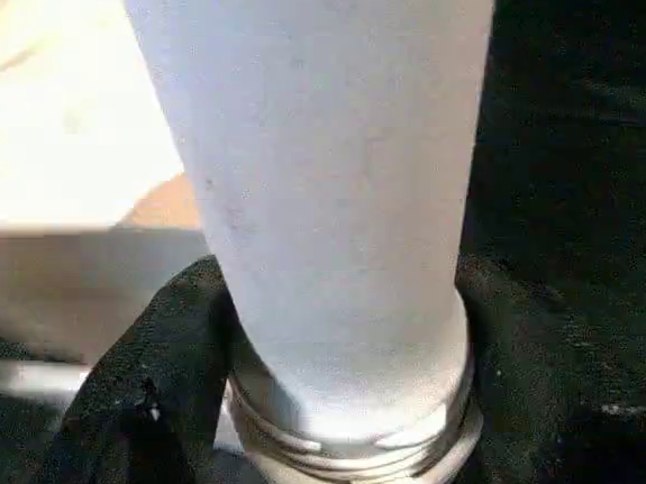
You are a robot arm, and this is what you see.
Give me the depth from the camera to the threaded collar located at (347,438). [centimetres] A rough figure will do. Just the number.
8

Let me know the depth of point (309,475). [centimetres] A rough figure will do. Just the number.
9

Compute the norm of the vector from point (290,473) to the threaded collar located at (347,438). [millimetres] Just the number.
15

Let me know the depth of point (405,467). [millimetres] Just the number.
86

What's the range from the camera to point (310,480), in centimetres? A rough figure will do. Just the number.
9

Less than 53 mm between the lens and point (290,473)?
No

